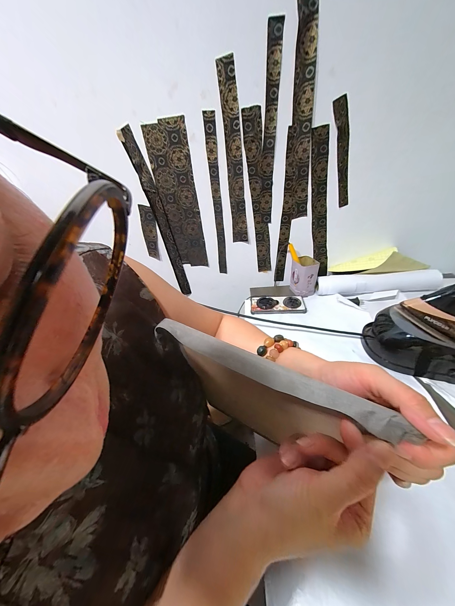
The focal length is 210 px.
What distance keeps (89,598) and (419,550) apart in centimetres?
37.5

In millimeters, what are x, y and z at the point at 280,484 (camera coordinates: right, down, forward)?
(41, 142, 168)

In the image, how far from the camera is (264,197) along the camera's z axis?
2.090ft

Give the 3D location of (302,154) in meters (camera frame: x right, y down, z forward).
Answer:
(0.200, -0.398, 0.573)

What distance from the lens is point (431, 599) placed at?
9.50 inches

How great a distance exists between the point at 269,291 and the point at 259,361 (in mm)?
619

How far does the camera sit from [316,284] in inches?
28.12

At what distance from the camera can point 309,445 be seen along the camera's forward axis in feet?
0.567

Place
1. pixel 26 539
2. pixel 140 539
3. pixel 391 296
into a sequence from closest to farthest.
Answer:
pixel 26 539 < pixel 140 539 < pixel 391 296

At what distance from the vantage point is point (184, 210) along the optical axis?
67.1 centimetres

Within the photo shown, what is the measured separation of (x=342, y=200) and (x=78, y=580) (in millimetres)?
822

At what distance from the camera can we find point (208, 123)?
543 millimetres

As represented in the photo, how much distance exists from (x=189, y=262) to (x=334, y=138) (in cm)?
54.2

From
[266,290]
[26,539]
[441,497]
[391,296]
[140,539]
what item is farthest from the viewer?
[266,290]

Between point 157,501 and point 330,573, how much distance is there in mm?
240

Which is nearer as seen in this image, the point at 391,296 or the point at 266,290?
the point at 391,296

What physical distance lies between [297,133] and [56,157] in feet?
2.166

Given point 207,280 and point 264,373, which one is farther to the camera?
point 207,280

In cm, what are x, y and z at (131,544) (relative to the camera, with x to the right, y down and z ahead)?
(-8.2, 20.7, 18.4)

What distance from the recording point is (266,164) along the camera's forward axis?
590 mm

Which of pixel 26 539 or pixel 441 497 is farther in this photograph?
pixel 441 497

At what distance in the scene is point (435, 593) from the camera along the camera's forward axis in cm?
24.4

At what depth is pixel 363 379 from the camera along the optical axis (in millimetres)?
179
